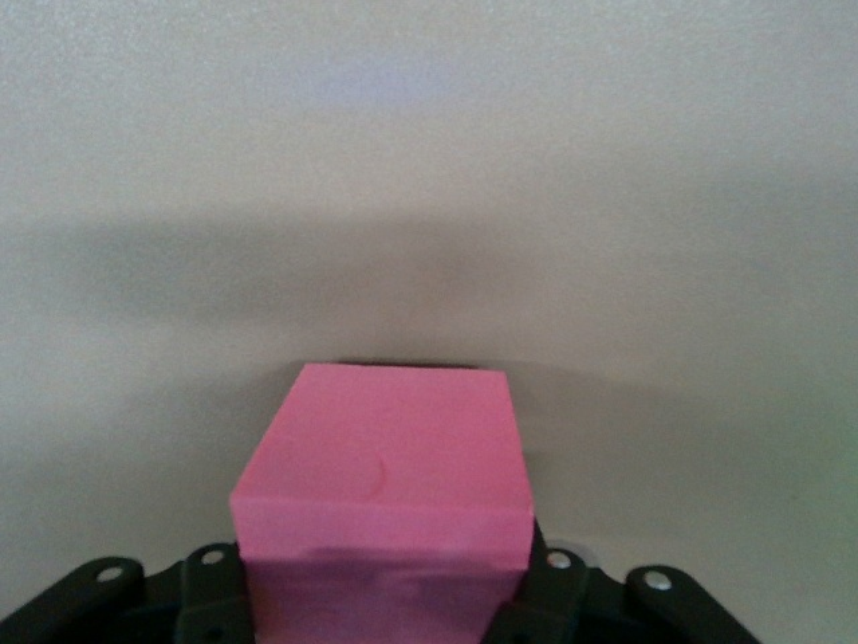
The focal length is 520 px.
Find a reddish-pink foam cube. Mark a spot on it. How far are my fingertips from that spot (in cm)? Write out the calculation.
Where the fingertips would meet: at (400, 524), depth ≈ 16.4 cm
Reddish-pink foam cube: at (382, 503), depth ≈ 10.3 cm
Ahead = object depth − fingertip depth = 10.3 − 16.4 = -6.1 cm
Right of the fingertips ≈ 0.0 cm
Down from the fingertips ≈ -2.7 cm
Straight-line distance = √(ahead² + right² + down²) = √((-6.1)² + 0.0² + (-2.7)²) = 6.7 cm
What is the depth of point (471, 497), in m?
0.106
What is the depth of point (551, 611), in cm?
9.1
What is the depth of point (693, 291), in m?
0.150
